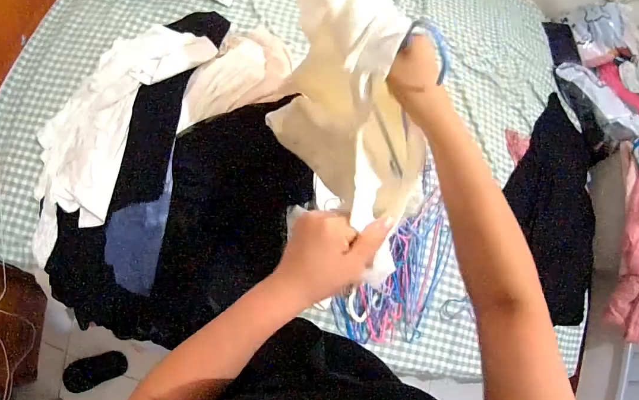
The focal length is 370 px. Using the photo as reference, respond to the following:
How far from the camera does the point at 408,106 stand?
0.343 metres

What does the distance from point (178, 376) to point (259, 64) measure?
76.1 cm

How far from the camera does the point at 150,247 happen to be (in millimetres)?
710

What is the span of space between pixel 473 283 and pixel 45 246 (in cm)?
87.4

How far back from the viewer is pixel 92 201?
70.0cm

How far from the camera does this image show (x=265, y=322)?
1.097ft

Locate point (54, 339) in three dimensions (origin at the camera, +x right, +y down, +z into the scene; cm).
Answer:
(-92.0, 49.0, 96.6)

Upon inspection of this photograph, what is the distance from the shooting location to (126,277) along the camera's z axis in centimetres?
70.2

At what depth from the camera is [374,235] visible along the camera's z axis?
336mm

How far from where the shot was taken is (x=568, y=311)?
102.9 cm

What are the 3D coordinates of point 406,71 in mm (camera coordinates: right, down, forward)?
(85, -124, 333)

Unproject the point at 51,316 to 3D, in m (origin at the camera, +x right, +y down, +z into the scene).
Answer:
(-0.941, 0.412, 0.991)

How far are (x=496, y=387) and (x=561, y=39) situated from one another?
1792mm

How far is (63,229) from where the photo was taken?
703mm

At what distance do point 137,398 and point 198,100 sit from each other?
25.18 inches

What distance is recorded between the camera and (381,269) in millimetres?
778
